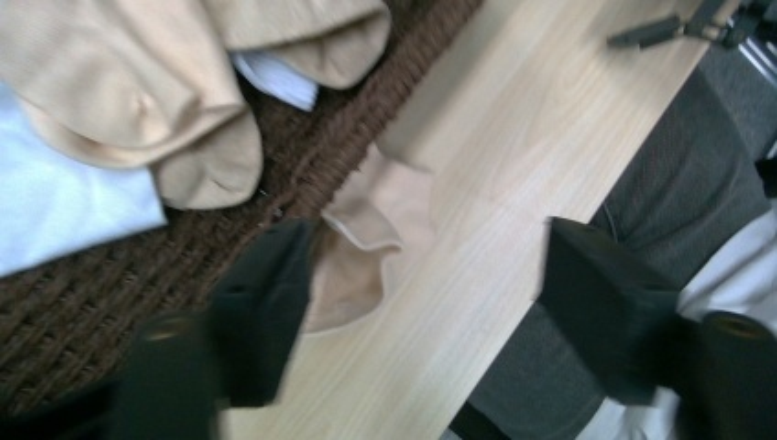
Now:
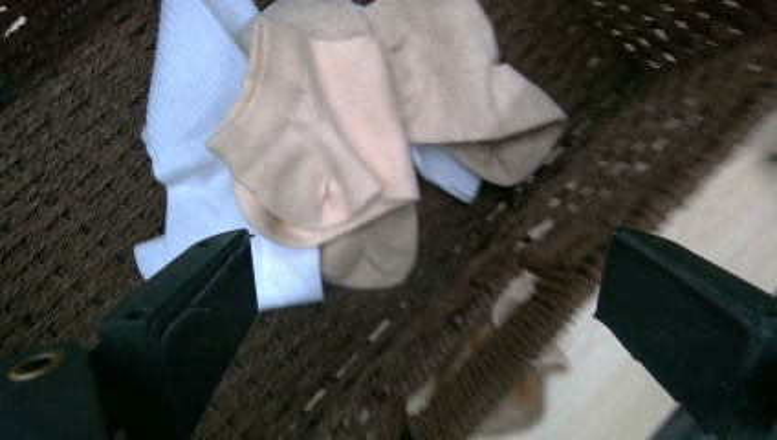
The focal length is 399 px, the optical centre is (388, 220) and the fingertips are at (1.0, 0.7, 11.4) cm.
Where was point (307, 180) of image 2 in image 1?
[112, 95]
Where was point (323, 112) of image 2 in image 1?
[112, 17]
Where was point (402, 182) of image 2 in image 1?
[219, 88]
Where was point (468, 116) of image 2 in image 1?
[281, 13]
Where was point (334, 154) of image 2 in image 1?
[134, 63]
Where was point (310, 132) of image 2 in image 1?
[100, 40]
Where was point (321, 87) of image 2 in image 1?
out of view
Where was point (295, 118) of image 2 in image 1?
[77, 23]
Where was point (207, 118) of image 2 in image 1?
out of view
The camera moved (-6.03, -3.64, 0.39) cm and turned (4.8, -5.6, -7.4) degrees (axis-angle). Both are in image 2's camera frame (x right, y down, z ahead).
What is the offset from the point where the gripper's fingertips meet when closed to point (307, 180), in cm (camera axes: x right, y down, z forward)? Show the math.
Same point in image 1: (112, 95)
Lens distortion: small
With the camera's turn undone = (112, 95) rotated by (-4.8, 5.6, 7.4) degrees = (186, 108)
Parallax in x = 186 - 307 = -121 px
Pixels from centre = 186 - 388 = -202 px
Depth = (focal length × move right - pixels from centre × move ahead) / parallax = (399 × (-6.03) - (-202) × 0.39) / (-121) = (-2405.97 - (-78.78)) / (-121) = -2327.19 / (-121) = 19.2 cm
Right of the camera = (x - centre x) × depth / focal length = (307 - 388) × 19.2 / 399 = -3.9 cm
Down from the camera = (y - centre y) × depth / focal length = (180 - 220) × 19.2 / 399 = -1.9 cm
Offset = (right, down, depth) - fingertips = (-3.9, -1.9, 19.2) - (1.0, 0.7, 11.4) = (-4.9, -2.6, 7.8) cm
Between the fingers? no
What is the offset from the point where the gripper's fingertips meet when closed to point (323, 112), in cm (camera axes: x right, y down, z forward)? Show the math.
Same point in image 1: (112, 17)
Lens distortion: small
With the camera's turn undone = (112, 17) rotated by (-4.8, 5.6, 7.4) degrees = (198, 39)
Parallax in x = 198 - 323 = -125 px
Pixels from centre = 198 - 388 = -190 px
Depth = (focal length × move right - pixels from centre × move ahead) / parallax = (399 × (-6.03) - (-190) × 0.39) / (-125) = (-2405.97 - (-74.1)) / (-125) = -2331.87 / (-125) = 18.7 cm
Right of the camera = (x - centre x) × depth / focal length = (323 - 388) × 18.7 / 399 = -3.0 cm
Down from the camera = (y - centre y) × depth / focal length = (112 - 220) × 18.7 / 399 = -5.1 cm
Offset = (right, down, depth) - fingertips = (-3.0, -5.1, 18.7) - (1.0, 0.7, 11.4) = (-4.0, -5.8, 7.3) cm
Between the fingers? no
